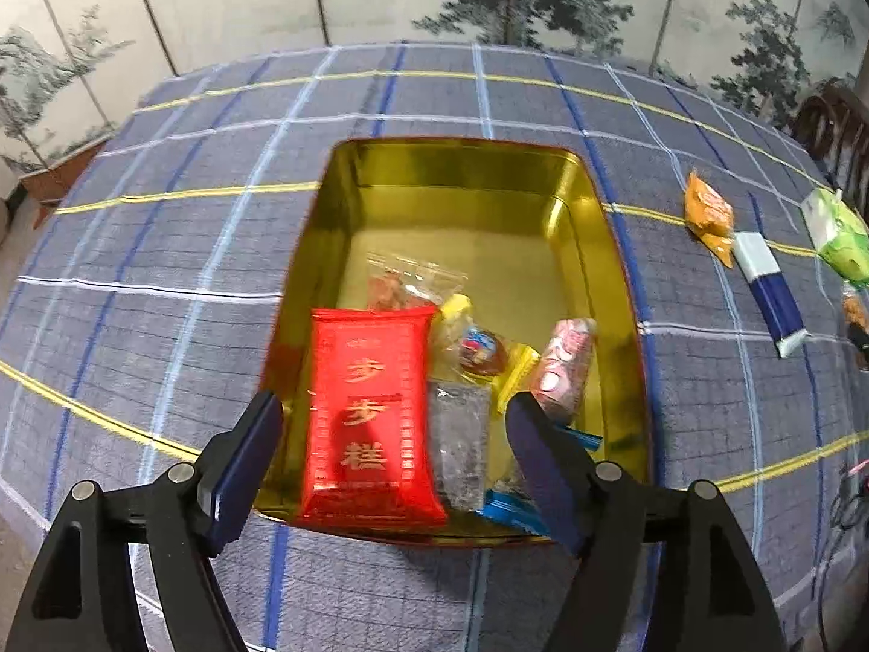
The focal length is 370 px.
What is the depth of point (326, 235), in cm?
23.6
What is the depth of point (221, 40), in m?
0.805
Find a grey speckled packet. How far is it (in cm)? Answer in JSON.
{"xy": [457, 405], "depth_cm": 16.6}
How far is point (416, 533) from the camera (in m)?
0.133
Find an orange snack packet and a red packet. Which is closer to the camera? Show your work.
Orange snack packet: at (709, 217), depth ≈ 21.7 cm
Red packet: at (366, 468), depth ≈ 14.0 cm
Compare the depths: 14.0 < 21.7
Closer to the camera: red packet
